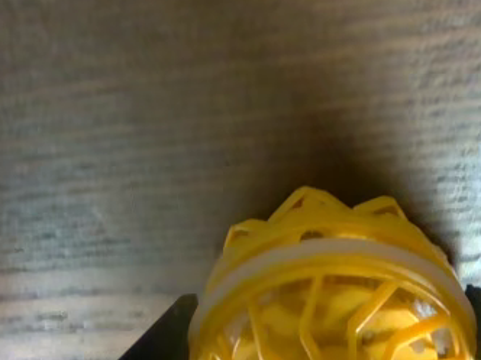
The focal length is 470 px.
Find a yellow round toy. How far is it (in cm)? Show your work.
Location: (333, 324)
Edges: (202, 298), (465, 298)
Size in the image = 465 - 202 = 263 px
Real size ~ 4.4 cm
Distance from the camera = focal length * real size / size in the image = 470 * 4.4 / 263 = 7.9 cm
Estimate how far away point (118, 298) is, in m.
0.10
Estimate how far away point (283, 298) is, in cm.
7.6
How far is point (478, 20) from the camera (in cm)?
8.2
